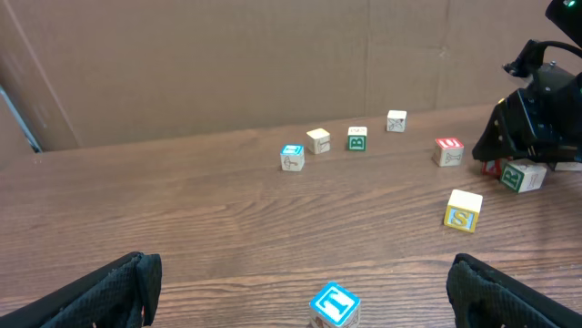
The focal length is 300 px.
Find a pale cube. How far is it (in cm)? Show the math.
Pixel: (318, 136)
Opposite edges: (318, 128), (319, 153)
Size in the image = √((319 − 318)² + (153 − 128)²) = 25 px
True size ≈ 4.2 cm
Depth = focal length × true size / size in the image = 300 × 4.2 / 25 = 50.4 cm
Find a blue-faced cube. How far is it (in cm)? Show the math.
Pixel: (334, 304)
Opposite edges: (310, 304), (359, 304)
Size in the image = 359 − 310 = 49 px
True size ≈ 3.8 cm
Depth = focal length × true size / size in the image = 300 × 3.8 / 49 = 23.3 cm
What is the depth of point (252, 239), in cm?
34.4
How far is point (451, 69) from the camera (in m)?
0.584
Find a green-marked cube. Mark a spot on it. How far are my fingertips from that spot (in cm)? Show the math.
Where the fingertips would meet: pixel (289, 269), depth ≈ 9.5 cm
Green-marked cube: pixel (356, 131), depth ≈ 49.4 cm
Ahead = object depth − fingertip depth = 49.4 − 9.5 = 39.9 cm
Right of the fingertips ≈ 10.9 cm
Down from the fingertips ≈ -8.9 cm
Total distance = √(ahead² + right² + down²) = √(39.9² + 10.9² + (-8.9)²) = 42.3 cm
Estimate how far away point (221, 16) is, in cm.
54.2
